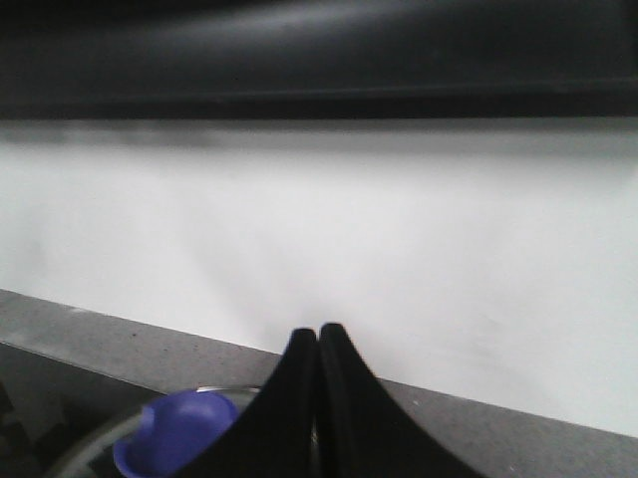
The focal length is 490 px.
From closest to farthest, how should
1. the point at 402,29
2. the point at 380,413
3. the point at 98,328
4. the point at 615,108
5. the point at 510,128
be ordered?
the point at 380,413 < the point at 615,108 < the point at 402,29 < the point at 510,128 < the point at 98,328

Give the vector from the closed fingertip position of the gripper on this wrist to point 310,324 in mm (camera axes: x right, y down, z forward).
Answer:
(-14, 74, 422)

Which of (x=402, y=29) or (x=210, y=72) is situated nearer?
(x=402, y=29)

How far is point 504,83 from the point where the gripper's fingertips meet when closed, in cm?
25.5

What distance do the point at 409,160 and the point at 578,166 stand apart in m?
0.131

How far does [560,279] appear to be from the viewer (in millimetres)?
426

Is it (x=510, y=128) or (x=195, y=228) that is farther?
(x=195, y=228)

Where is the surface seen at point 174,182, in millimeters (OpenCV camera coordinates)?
(-156, -49, 516)

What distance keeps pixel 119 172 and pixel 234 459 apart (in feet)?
1.724

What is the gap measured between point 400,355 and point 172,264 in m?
0.277

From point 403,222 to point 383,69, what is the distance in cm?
15.2

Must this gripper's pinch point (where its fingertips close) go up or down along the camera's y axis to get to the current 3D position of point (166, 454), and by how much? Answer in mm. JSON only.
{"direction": "down", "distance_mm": 82}

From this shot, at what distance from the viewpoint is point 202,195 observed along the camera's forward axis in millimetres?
512

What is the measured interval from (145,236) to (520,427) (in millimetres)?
441

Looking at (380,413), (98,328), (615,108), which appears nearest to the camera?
(380,413)

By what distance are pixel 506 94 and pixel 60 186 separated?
0.504 meters

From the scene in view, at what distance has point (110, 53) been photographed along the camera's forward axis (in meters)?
0.432

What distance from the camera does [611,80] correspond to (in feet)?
0.922

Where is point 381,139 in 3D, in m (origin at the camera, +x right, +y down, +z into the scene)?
(0.051, -0.078, 0.427)

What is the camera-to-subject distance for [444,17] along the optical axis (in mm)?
326

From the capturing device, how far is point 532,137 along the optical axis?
38.5cm

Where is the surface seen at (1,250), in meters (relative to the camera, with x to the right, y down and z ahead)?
(-0.435, 0.029, 0.666)

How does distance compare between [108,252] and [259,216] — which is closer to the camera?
[259,216]

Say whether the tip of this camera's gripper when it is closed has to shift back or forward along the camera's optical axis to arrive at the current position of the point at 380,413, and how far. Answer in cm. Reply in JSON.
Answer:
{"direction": "back", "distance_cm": 4.2}

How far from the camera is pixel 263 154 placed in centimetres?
46.9

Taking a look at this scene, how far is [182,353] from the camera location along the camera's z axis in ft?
2.052

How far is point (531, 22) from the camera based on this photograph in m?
0.300
